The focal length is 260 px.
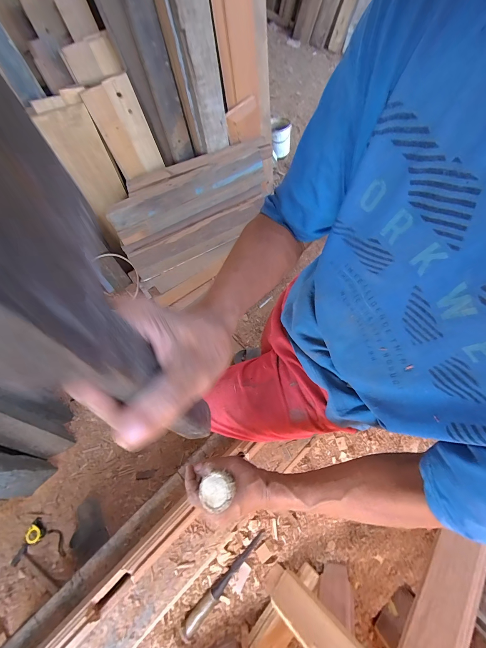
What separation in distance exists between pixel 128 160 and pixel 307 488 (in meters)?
1.400

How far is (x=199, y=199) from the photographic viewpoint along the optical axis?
3.609 feet

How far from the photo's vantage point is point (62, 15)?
2.804 feet

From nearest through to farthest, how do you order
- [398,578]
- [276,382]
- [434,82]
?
[434,82] → [276,382] → [398,578]

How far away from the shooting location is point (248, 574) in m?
0.742

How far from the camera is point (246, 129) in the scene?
1350 mm

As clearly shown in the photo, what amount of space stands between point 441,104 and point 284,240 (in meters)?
0.180

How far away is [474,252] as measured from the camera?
0.188 meters

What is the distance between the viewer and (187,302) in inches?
49.97

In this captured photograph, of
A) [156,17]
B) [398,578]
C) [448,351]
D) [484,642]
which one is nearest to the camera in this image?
[448,351]

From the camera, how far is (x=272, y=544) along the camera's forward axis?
0.755 metres

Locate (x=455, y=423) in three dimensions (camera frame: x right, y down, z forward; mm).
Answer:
(194, 91, 239)

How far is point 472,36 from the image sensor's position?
0.485 feet

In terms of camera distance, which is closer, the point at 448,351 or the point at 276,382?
the point at 448,351

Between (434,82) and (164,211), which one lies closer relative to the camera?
(434,82)

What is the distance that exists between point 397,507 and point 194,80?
4.909 feet

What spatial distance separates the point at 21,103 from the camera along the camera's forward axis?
0.921 metres

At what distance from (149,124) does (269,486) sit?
1438 mm

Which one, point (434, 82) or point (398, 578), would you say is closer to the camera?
point (434, 82)

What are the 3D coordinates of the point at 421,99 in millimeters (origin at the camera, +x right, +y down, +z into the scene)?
(118, -148, 173)

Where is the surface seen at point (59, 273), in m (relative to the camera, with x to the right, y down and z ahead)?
(-0.938, -0.259, 1.342)

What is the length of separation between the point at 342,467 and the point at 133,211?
42.15 inches

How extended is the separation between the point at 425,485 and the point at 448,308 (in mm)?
221
